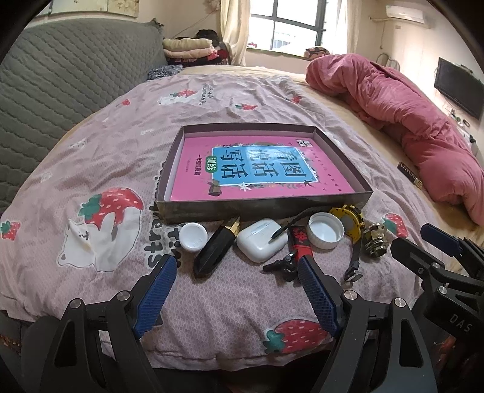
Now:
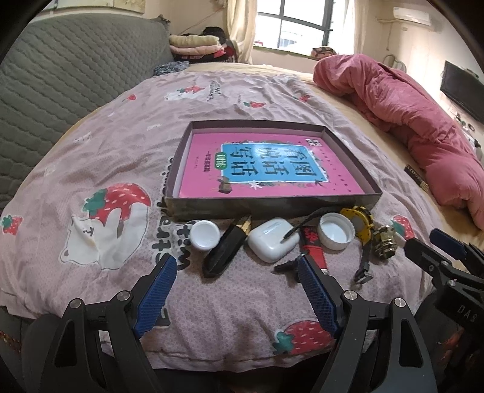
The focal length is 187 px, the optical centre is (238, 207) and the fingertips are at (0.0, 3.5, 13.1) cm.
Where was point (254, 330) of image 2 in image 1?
[244, 329]
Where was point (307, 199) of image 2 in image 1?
[296, 199]
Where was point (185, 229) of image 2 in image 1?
[176, 231]
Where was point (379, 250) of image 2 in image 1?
[369, 248]
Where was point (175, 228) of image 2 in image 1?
[166, 231]
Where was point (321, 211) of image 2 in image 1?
[310, 211]
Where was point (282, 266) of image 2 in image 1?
[270, 266]
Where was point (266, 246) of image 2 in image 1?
[254, 247]
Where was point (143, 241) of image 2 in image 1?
[136, 244]
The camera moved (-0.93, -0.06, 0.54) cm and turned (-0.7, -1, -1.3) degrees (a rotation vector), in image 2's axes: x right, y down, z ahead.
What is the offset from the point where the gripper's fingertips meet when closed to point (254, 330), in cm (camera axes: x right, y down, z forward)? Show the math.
Same point in image 1: (244, 329)
Lens distortion: too large to triangulate
Depth by eye ~ 14.7 cm
Right of the camera ~ 1.5 cm
Down from the camera ~ 11.5 cm
From the fingertips = (right, down, depth) - fingertips = (1.5, 11.5, 14.7) - (0.0, 3.5, 13.1) = (1.5, 8.0, 1.6) cm
Between the fingers? no
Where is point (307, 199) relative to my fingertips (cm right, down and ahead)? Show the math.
Same point in image 1: (296, 199)
Lens distortion: small
With the camera's turn undone = (296, 199) rotated by (0.7, 1, 1.3) degrees = (300, 198)
Shift in x = 300 - 307 = -7 px, too small to triangulate
Depth by eye ~ 20.9 cm
Right of the camera ~ 8.0 cm
Down from the camera ~ -0.9 cm
From the fingertips = (right, down, depth) - fingertips = (8.0, -0.9, 20.9) - (0.0, 3.5, 13.1) = (8.0, -4.4, 7.8) cm
Between the fingers? no
